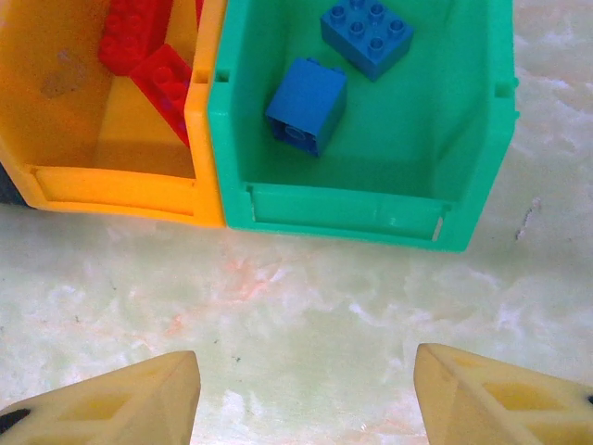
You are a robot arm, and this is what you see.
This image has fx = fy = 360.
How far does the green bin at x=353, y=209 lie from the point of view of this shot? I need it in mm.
172mm
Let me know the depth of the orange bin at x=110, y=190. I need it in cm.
19.3cm
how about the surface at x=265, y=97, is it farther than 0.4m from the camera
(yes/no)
no
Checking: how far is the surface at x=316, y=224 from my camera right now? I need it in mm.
181mm
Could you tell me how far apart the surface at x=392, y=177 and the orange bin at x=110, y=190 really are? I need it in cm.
15.8cm
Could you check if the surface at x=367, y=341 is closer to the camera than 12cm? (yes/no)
no
